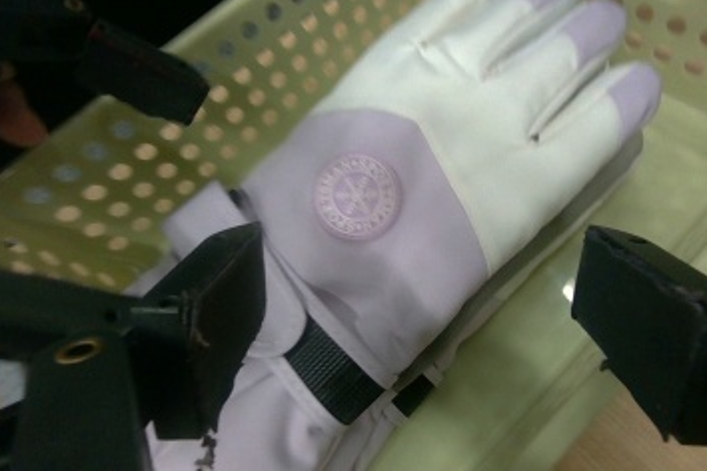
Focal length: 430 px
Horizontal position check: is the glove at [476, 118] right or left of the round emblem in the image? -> right
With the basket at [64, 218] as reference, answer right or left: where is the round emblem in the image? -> right
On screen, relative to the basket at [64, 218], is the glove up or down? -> up
